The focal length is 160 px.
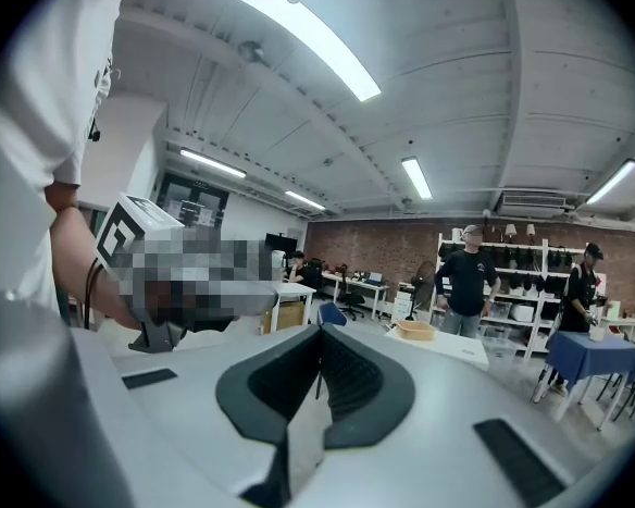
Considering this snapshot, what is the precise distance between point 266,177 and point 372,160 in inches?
92.69

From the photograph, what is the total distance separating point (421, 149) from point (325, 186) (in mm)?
2438

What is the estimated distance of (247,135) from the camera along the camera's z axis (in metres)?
2.239

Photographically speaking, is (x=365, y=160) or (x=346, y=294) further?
(x=346, y=294)

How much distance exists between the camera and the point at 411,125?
1.502 metres

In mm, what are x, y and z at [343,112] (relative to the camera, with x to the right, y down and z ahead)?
(294, -1720, 1583)

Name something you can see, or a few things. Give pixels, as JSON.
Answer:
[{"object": "tray", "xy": [416, 330]}]

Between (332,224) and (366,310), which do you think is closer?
(366,310)

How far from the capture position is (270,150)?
2658 millimetres

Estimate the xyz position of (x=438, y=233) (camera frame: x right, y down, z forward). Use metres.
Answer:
(2.918, -0.474, 3.352)

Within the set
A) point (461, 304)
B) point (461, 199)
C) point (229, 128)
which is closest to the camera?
point (461, 304)

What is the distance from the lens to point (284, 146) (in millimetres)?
2485

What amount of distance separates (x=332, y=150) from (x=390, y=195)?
1664mm

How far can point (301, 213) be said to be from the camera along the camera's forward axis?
585.2 centimetres

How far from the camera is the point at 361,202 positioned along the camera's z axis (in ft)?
14.930

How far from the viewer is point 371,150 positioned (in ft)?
7.252

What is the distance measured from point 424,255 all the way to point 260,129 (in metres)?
4.287

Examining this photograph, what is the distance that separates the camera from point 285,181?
149.90 inches
